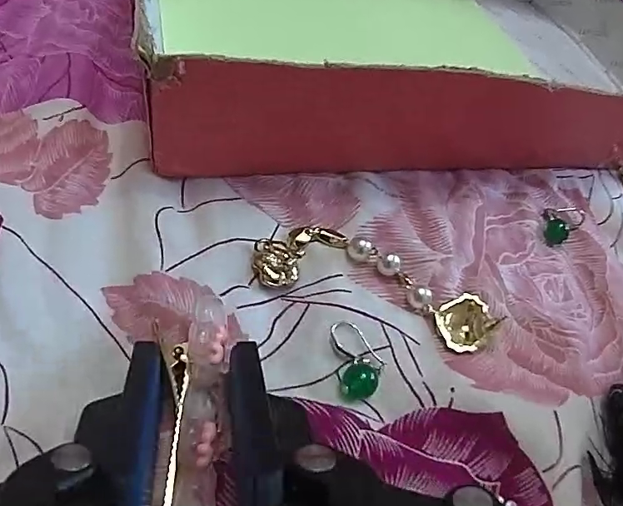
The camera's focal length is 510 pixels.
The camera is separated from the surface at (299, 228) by 15.7 cm.
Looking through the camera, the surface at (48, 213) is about 13.2 cm away.
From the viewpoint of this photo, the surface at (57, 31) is 18.8 cm away.
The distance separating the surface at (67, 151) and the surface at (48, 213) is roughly 2.6 cm.
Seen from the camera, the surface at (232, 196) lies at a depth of 15.9 cm.
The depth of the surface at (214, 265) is 14.1 cm.
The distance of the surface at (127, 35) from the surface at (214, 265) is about 11.8 cm.
